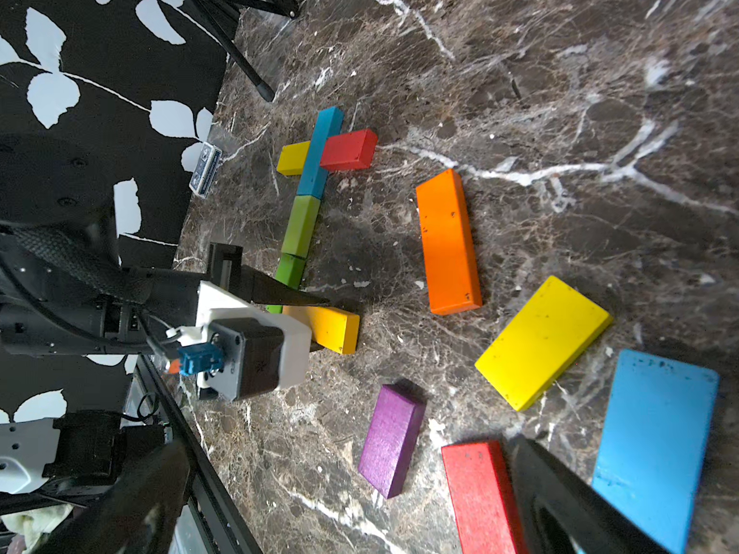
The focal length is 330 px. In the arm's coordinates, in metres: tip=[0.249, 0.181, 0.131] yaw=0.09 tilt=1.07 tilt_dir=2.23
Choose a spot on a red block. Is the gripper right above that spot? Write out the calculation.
Red block: pixel (474, 462)
Going straight down, the gripper lands at: (494, 437)
Offset right in the image: about -0.012 m
Offset up in the image: about -0.011 m
Image right, in the arm's axes = (cos(yaw), sin(yaw)) = (cos(0.09), sin(0.09)) = (0.996, 0.090)
Image up, in the arm's axes = (-sin(yaw), cos(yaw)) = (-0.090, 0.996)
Move = offset right * image right + offset up * image up = -0.012 * (0.996, 0.090) + (-0.011) * (-0.090, 0.996) = (-0.011, -0.012) m
New position = tip + move = (0.249, 0.181) + (-0.011, -0.012) = (0.238, 0.169) m
Length of the move = sqrt((-0.011)^2 + (-0.012)^2) = 0.016 m
Lined up (within 0.02 m)? 0.016 < 0.02, so yes
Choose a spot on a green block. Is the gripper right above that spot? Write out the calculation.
Green block: pixel (303, 214)
Going straight down, the gripper lands at: (494, 437)
Offset right in the image: about -0.163 m
Offset up in the image: about 0.186 m
Image right, in the arm's axes = (cos(yaw), sin(yaw)) = (cos(0.09), sin(0.09)) = (0.996, 0.090)
Image up, in the arm's axes = (-sin(yaw), cos(yaw)) = (-0.090, 0.996)
Move = offset right * image right + offset up * image up = -0.163 * (0.996, 0.090) + 0.186 * (-0.090, 0.996) = (-0.179, 0.171) m
New position = tip + move = (0.249, 0.181) + (-0.179, 0.171) = (0.070, 0.352) m
Length of the move = sqrt((-0.179)^2 + 0.171^2) = 0.248 m
Lined up (within 0.02 m)? 0.248 >= 0.02, so no
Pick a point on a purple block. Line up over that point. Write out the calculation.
Purple block: pixel (390, 436)
Going straight down, the gripper lands at: (494, 437)
Offset right in the image: about -0.067 m
Offset up in the image: about -0.003 m
Image right, in the arm's axes = (cos(yaw), sin(yaw)) = (cos(0.09), sin(0.09)) = (0.996, 0.090)
Image up, in the arm's axes = (-sin(yaw), cos(yaw)) = (-0.090, 0.996)
Move = offset right * image right + offset up * image up = -0.067 * (0.996, 0.090) + (-0.003) * (-0.090, 0.996) = (-0.066, -0.009) m
New position = tip + move = (0.249, 0.181) + (-0.066, -0.009) = (0.183, 0.172) m
Length of the move = sqrt((-0.066)^2 + (-0.009)^2) = 0.067 m
Lined up already (within 0.02 m)? 0.067 >= 0.02, so no
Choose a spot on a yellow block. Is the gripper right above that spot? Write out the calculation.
Yellow block: pixel (561, 321)
Going straight down, the gripper lands at: (494, 437)
Offset right in the image: about 0.041 m
Offset up in the image: about 0.051 m
Image right, in the arm's axes = (cos(yaw), sin(yaw)) = (cos(0.09), sin(0.09)) = (0.996, 0.090)
Image up, in the arm's axes = (-sin(yaw), cos(yaw)) = (-0.090, 0.996)
Move = offset right * image right + offset up * image up = 0.041 * (0.996, 0.090) + 0.051 * (-0.090, 0.996) = (0.036, 0.054) m
New position = tip + move = (0.249, 0.181) + (0.036, 0.054) = (0.285, 0.235) m
Length of the move = sqrt(0.036^2 + 0.054^2) = 0.065 m
Lined up (within 0.02 m)? 0.065 >= 0.02, so no
